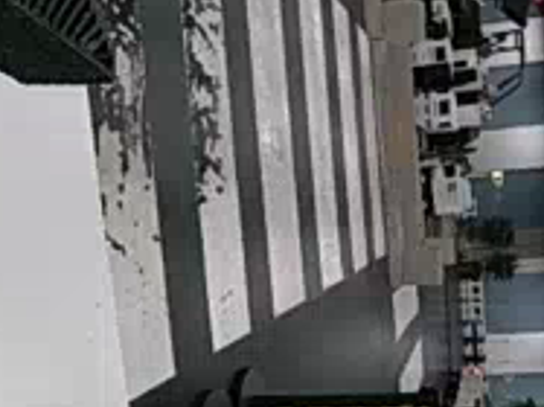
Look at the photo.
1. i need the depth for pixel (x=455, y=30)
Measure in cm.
948.5 cm
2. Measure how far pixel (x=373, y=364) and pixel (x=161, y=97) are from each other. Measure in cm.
378.0 cm
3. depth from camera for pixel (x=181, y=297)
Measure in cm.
243.7 cm
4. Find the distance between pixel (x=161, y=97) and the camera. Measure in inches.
95.4 in
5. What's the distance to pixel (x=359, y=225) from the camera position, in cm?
532.0 cm
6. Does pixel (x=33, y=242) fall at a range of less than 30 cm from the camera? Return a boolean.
false
